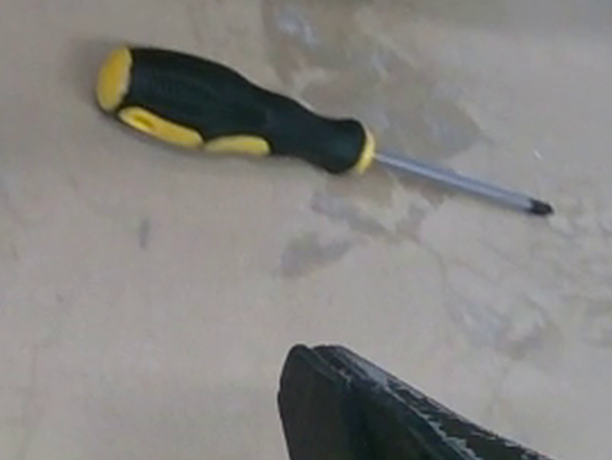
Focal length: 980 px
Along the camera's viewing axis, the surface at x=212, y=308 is 13.1 inches out.
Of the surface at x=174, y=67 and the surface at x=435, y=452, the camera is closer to the surface at x=435, y=452.
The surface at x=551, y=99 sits 17.7 inches from the camera.
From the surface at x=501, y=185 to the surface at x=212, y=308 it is 5.7 inches.
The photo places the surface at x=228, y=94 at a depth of 12.8 inches.
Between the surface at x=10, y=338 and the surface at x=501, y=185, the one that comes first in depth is the surface at x=10, y=338.
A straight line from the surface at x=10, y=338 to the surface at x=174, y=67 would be 4.0 inches long.
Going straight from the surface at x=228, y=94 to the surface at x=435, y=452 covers 9.1 inches.
